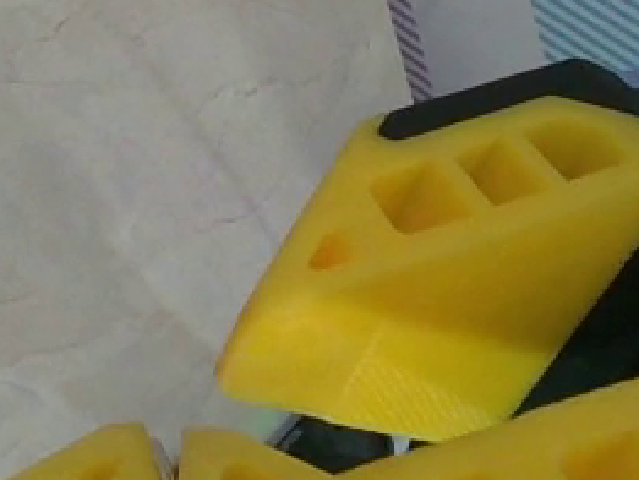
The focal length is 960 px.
which is deeper pixel (x=410, y=187) or pixel (x=162, y=420)
1. pixel (x=162, y=420)
2. pixel (x=410, y=187)

1

Of pixel (x=23, y=366) and pixel (x=263, y=339), which lies nearer to the camera?
1. pixel (x=263, y=339)
2. pixel (x=23, y=366)

1

what's the real distance pixel (x=236, y=99) to pixel (x=410, y=187)
1. 405 mm
2. 790 mm

1

Estimate the camera's range to pixel (x=530, y=209).
1. 69 mm
2. 125 mm

2

What distance is pixel (x=8, y=148) from the camera at?
1. 597 mm
2. 390 mm
3. 255 mm

2

Pixel (x=162, y=420) to pixel (x=263, y=339), how far?
1. 368 mm
2. 760 mm
3. 529 mm
4. 256 mm

1

i need the depth for pixel (x=236, y=99)
1. 807 mm
2. 524 mm

2

